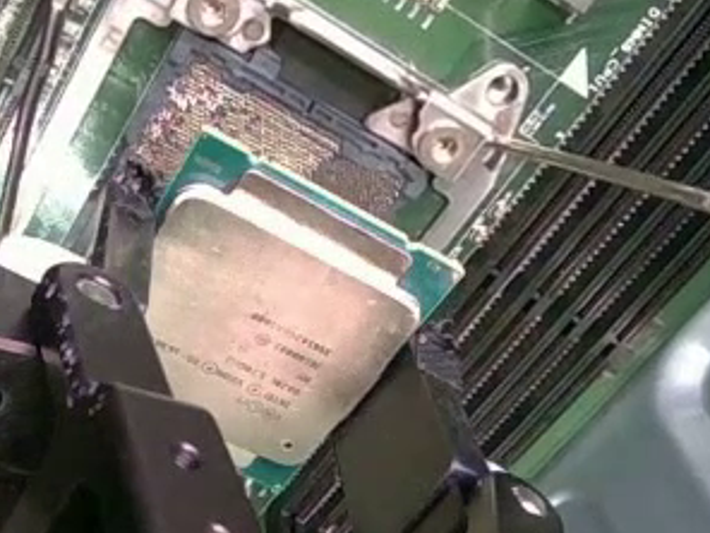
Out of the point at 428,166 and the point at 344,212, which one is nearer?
the point at 344,212

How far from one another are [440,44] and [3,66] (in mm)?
75

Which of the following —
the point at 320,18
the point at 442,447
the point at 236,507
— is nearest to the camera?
the point at 236,507

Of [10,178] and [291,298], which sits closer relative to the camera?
[291,298]

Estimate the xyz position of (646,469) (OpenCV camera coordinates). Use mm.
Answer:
(57, 41, 197)

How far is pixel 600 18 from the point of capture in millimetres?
173

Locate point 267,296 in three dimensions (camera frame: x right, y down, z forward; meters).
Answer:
(-0.013, 0.005, 0.142)

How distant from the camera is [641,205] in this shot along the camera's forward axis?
0.628 feet

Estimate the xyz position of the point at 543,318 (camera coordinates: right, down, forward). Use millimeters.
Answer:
(37, 11, 199)

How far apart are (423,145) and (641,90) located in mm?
40

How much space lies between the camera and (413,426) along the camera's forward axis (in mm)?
142

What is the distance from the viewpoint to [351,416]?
0.512 feet

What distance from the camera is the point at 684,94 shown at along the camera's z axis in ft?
0.59

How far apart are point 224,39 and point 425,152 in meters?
0.04

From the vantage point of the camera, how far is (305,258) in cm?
13.9

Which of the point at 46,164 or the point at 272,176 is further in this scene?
the point at 46,164

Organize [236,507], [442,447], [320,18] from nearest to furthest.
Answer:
[236,507]
[442,447]
[320,18]

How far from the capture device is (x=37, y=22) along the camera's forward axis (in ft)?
0.52

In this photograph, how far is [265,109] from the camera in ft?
0.56

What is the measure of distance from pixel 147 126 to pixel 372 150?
4.1 centimetres

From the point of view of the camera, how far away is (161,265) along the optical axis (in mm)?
138
